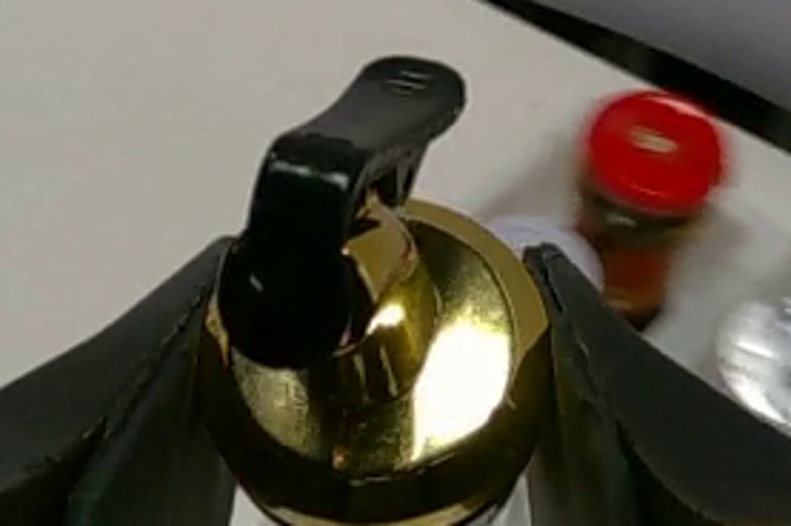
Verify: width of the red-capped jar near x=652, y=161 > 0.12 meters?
No
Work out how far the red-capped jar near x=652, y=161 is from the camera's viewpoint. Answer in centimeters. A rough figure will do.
48 centimeters
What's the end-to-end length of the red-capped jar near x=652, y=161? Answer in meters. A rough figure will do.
0.08 meters
